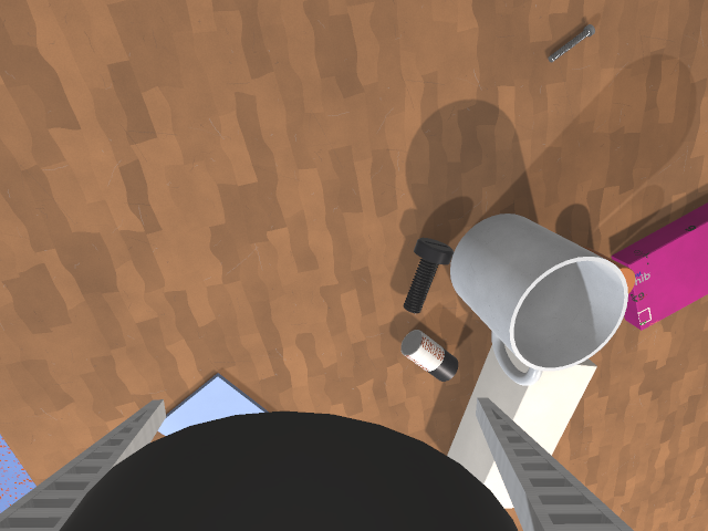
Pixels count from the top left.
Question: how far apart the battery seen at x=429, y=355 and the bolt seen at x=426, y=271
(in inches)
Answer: 3.1 inches

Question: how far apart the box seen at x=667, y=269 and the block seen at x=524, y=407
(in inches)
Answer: 7.3 inches

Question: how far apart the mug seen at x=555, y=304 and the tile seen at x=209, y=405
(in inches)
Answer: 12.0 inches

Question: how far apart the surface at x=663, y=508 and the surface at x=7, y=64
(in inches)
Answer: 33.6 inches

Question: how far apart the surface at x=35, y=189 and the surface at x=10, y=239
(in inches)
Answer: 1.6 inches

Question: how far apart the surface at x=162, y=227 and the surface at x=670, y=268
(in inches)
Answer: 17.2 inches

